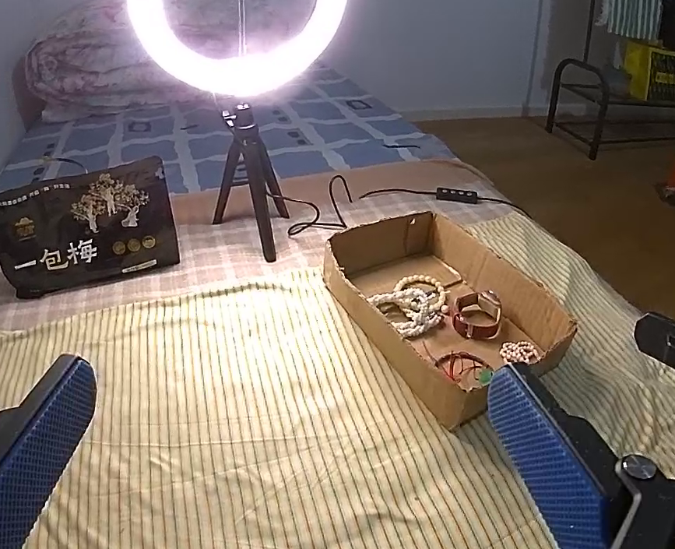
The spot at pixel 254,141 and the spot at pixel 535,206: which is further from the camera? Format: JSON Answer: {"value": "spot at pixel 535,206"}
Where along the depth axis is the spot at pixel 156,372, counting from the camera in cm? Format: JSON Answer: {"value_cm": 45.8}
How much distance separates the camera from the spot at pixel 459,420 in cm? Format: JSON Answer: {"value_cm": 40.3}
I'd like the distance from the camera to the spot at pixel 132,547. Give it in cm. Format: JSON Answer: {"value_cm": 30.8}
